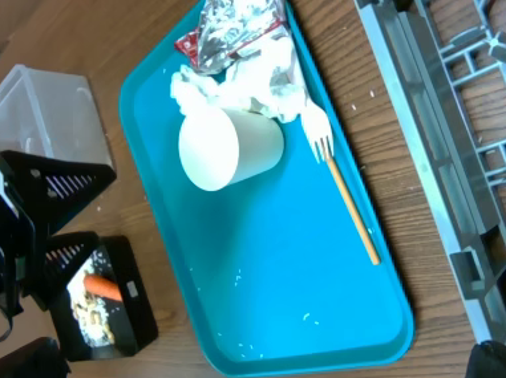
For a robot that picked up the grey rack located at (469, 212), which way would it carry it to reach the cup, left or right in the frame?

left

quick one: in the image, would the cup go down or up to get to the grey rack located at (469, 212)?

down

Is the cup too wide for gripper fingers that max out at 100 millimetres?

nope

